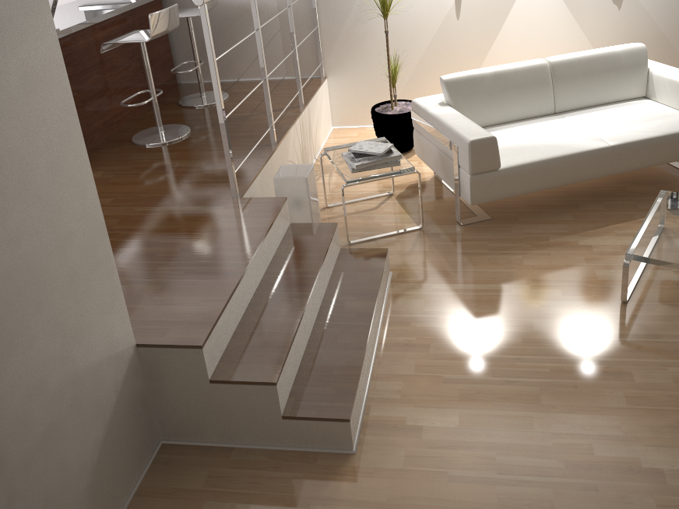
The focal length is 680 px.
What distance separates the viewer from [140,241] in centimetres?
322

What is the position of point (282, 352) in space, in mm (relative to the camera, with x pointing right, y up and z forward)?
(-213, -362, 2639)

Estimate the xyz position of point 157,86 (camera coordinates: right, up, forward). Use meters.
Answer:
(-1.45, 1.33, 5.32)

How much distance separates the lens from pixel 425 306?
3.32m

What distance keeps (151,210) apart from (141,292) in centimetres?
80

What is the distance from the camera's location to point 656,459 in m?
2.42

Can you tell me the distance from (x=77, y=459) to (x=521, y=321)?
6.24 feet

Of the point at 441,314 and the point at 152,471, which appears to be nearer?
the point at 152,471

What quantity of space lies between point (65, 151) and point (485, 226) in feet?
8.29

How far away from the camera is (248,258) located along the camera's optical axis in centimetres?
298

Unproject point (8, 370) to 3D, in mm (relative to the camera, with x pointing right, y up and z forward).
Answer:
(-864, -299, 1864)

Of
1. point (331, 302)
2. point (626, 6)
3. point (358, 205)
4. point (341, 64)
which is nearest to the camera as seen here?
point (331, 302)

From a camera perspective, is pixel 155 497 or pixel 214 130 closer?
pixel 155 497

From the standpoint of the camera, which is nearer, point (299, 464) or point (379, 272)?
point (299, 464)

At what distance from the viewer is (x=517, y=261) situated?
11.7ft

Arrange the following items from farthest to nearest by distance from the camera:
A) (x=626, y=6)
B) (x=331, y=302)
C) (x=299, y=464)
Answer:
(x=626, y=6), (x=331, y=302), (x=299, y=464)

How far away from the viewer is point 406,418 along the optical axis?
2.71 m

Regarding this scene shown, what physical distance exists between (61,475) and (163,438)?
0.63 metres

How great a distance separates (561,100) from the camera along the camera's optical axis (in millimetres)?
4296

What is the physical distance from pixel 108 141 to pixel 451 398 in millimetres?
2986

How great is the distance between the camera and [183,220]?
3.37 meters

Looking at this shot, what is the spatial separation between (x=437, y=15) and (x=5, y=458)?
4.29 m

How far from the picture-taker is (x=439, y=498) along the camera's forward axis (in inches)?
93.8
